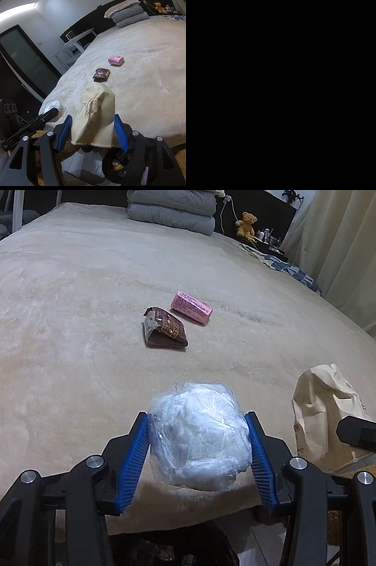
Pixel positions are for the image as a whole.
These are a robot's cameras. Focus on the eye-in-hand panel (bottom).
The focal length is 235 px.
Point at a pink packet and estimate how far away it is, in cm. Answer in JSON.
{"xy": [191, 307], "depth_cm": 36.3}
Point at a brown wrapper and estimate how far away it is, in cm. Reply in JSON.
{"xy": [165, 334], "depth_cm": 29.3}
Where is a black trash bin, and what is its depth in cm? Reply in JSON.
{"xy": [216, 548], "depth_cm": 39.2}
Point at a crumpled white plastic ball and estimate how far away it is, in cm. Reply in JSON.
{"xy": [200, 434], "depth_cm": 9.1}
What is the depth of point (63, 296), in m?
0.299
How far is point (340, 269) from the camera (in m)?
1.419
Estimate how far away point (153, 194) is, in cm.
119.2
